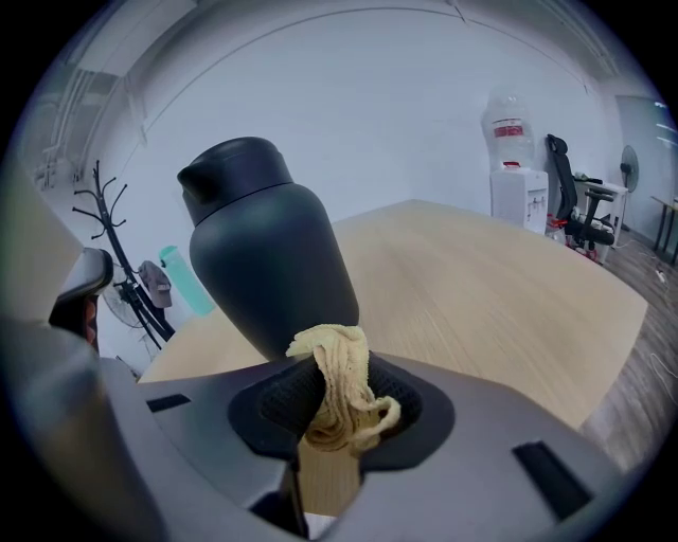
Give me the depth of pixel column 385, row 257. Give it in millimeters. approx. 352 mm
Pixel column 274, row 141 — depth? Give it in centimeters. approx. 77 cm
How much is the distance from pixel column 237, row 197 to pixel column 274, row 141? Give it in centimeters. approx. 106 cm
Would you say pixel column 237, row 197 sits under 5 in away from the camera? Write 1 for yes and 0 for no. 1
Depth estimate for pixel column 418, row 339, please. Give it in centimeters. approx. 16 cm
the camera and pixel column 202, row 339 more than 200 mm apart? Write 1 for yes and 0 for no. 1
